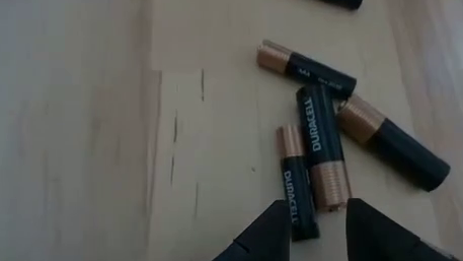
What's the straight-line gap from fingertip to the copper-topped batteries near (320, 158)?
Answer: 2.0 centimeters.
